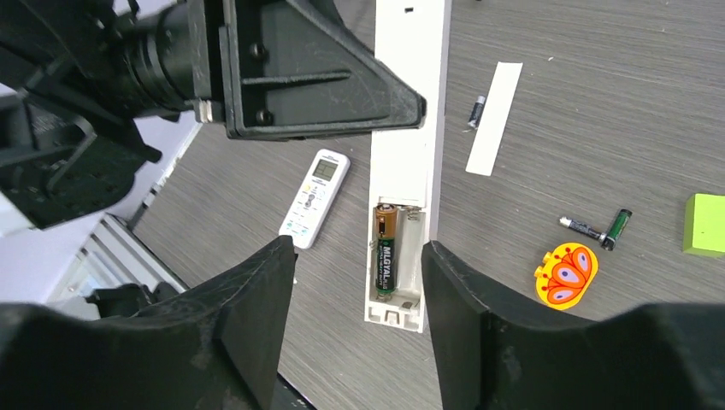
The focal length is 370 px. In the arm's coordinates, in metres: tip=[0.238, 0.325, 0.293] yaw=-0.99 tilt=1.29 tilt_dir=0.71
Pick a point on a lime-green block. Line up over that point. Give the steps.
Lime-green block: pixel (703, 243)
Spot straight below the gripper: (377, 260)
Error right in the picture: about 0.210 m
Error up in the picture: about 0.049 m
Picture right, in the arm's axes = (cos(yaw), sin(yaw)) = (cos(-0.99), sin(-0.99)) = (0.549, -0.836)
Picture up, in the arm's axes = (-sin(yaw), cos(yaw)) = (0.836, 0.549)
Move = error right * picture right + error up * picture up = 0.210 * (0.549, -0.836) + 0.049 * (0.836, 0.549) = (0.156, -0.149) m
Goal = tip + move = (0.238, 0.325) + (0.156, -0.149) = (0.394, 0.176) m
Distance to move = sqrt(0.156^2 + (-0.149)^2) = 0.216 m
Lined up to begin with (within 0.02 m)? 0.216 >= 0.02, so no
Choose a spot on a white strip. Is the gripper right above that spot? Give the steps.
White strip: pixel (499, 98)
Spot straight below the gripper: (377, 260)
Error right in the picture: about 0.068 m
Error up in the picture: about 0.247 m
Picture right, in the arm's axes = (cos(yaw), sin(yaw)) = (cos(-0.99), sin(-0.99)) = (0.549, -0.836)
Picture up, in the arm's axes = (-sin(yaw), cos(yaw)) = (0.836, 0.549)
Move = error right * picture right + error up * picture up = 0.068 * (0.549, -0.836) + 0.247 * (0.836, 0.549) = (0.244, 0.079) m
Goal = tip + move = (0.238, 0.325) + (0.244, 0.079) = (0.482, 0.404) m
Distance to move = sqrt(0.244^2 + 0.079^2) = 0.256 m
Lined up (within 0.02 m)? 0.256 >= 0.02, so no
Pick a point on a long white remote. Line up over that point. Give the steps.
Long white remote: pixel (315, 194)
Spot straight below the gripper: (377, 260)
Error right in the picture: about -0.168 m
Error up in the picture: about 0.151 m
Picture right, in the arm's axes = (cos(yaw), sin(yaw)) = (cos(-0.99), sin(-0.99)) = (0.549, -0.836)
Picture up, in the arm's axes = (-sin(yaw), cos(yaw)) = (0.836, 0.549)
Move = error right * picture right + error up * picture up = -0.168 * (0.549, -0.836) + 0.151 * (0.836, 0.549) = (0.034, 0.223) m
Goal = tip + move = (0.238, 0.325) + (0.034, 0.223) = (0.272, 0.548) m
Distance to move = sqrt(0.034^2 + 0.223^2) = 0.226 m
Lined up to begin with (within 0.02 m)? 0.226 >= 0.02, so no
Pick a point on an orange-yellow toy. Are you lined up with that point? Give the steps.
Orange-yellow toy: pixel (565, 275)
Spot straight below the gripper: (377, 260)
Error right in the picture: about 0.100 m
Error up in the picture: about 0.027 m (as if seen from straight overhead; perspective puts the point's pixel below the landing spot)
Picture right, in the arm's axes = (cos(yaw), sin(yaw)) = (cos(-0.99), sin(-0.99)) = (0.549, -0.836)
Picture up, in the arm's axes = (-sin(yaw), cos(yaw)) = (0.836, 0.549)
Move = error right * picture right + error up * picture up = 0.100 * (0.549, -0.836) + 0.027 * (0.836, 0.549) = (0.077, -0.069) m
Goal = tip + move = (0.238, 0.325) + (0.077, -0.069) = (0.315, 0.256) m
Distance to move = sqrt(0.077^2 + (-0.069)^2) = 0.103 m
Lined up (within 0.02 m)? 0.103 >= 0.02, so no
